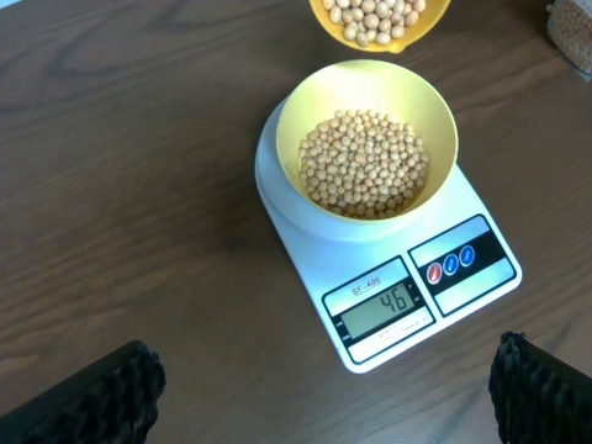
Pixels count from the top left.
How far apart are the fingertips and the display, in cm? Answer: About 20.4 cm.
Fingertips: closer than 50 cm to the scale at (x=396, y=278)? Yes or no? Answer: Yes.
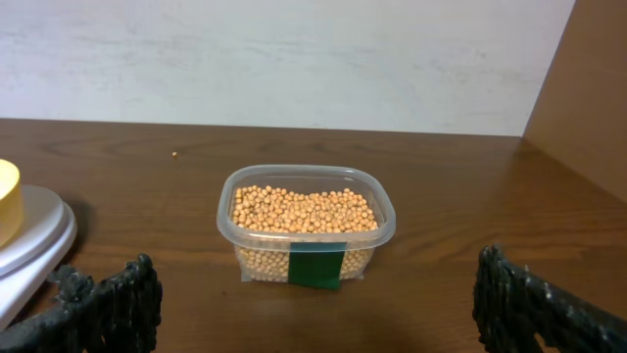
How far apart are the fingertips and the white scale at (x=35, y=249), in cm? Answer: About 29.2 cm.
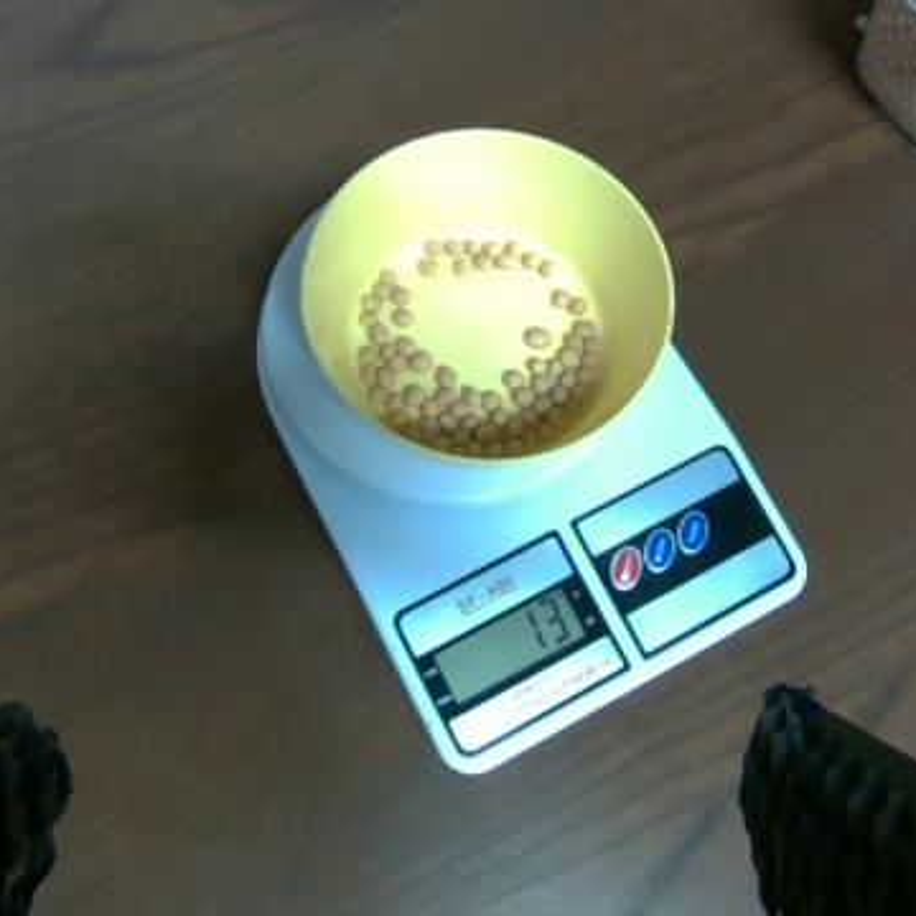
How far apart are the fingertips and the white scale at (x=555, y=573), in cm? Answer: About 20.9 cm.
